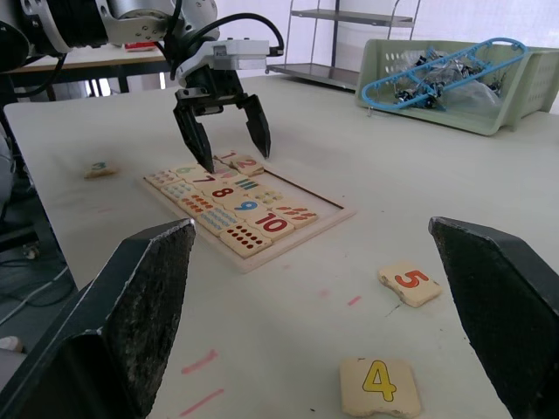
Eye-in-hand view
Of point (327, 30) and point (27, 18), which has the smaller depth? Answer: point (27, 18)
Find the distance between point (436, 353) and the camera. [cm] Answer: 18.7 centimetres
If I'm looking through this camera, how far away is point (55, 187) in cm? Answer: 36.3 centimetres
